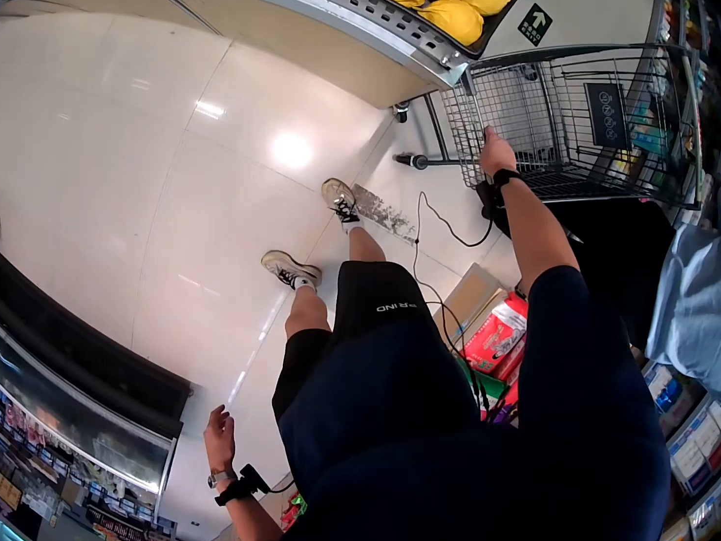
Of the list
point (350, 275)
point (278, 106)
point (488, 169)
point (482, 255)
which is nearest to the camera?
point (488, 169)

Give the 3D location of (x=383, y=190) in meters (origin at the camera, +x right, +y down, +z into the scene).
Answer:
(0.099, -0.346, 1.274)

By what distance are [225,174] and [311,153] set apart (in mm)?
399

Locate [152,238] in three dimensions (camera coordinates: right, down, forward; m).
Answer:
(-1.037, -0.180, 1.235)

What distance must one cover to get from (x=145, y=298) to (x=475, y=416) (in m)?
1.701

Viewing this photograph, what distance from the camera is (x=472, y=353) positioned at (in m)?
1.257

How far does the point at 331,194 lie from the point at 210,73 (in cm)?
77.8

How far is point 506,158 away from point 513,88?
0.488 metres

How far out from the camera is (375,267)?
0.689 m

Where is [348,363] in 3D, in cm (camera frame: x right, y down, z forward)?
(-1.9, 14.6, 46.0)

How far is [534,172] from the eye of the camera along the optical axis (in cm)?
84.6

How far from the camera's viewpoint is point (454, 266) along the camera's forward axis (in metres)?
1.474

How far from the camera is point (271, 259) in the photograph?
1.299 m

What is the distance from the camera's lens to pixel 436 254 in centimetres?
145.5

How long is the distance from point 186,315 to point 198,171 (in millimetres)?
788

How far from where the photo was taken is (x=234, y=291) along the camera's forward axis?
55.98 inches

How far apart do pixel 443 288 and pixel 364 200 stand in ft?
2.054

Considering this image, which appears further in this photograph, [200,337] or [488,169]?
[200,337]

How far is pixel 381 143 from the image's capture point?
1.172 m

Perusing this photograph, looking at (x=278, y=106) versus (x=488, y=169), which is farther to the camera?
(x=278, y=106)

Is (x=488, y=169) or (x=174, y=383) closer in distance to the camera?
(x=488, y=169)

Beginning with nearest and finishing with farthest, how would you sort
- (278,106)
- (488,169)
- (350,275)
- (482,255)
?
(488,169)
(350,275)
(278,106)
(482,255)

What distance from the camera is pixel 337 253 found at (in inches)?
52.76
